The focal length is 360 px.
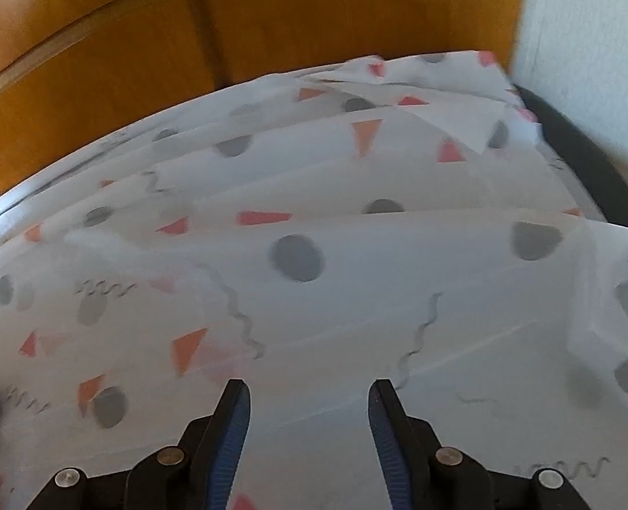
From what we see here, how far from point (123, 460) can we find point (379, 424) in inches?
6.93

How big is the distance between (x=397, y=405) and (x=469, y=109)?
0.911ft

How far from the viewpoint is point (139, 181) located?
26.9 centimetres

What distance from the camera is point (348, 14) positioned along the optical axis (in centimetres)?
31.8

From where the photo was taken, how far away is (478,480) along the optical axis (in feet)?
0.199

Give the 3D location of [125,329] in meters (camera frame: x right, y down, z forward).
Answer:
(-0.138, 0.052, 0.228)

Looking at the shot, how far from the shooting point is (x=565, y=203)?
0.248m

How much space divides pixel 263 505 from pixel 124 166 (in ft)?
1.068

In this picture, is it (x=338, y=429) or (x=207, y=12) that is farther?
(x=207, y=12)

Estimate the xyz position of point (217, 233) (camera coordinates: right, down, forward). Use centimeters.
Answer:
(-6.4, -1.5, 22.9)

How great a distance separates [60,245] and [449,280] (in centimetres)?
32.2

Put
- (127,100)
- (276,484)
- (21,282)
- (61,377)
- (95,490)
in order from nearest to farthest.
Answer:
1. (95,490)
2. (276,484)
3. (61,377)
4. (21,282)
5. (127,100)

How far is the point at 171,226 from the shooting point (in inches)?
10.11

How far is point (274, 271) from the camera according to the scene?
0.217 meters

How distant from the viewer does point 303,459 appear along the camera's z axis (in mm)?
168

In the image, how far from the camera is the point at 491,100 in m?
0.282

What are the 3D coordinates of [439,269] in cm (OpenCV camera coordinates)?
(7.1, 0.7, 19.1)

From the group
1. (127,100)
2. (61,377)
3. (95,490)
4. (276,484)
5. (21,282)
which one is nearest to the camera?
(95,490)

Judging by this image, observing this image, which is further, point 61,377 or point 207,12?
point 207,12

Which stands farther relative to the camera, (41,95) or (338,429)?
(41,95)

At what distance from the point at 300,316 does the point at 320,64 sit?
0.294 meters

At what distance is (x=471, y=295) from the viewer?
0.190 meters

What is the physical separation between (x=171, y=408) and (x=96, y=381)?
0.070m
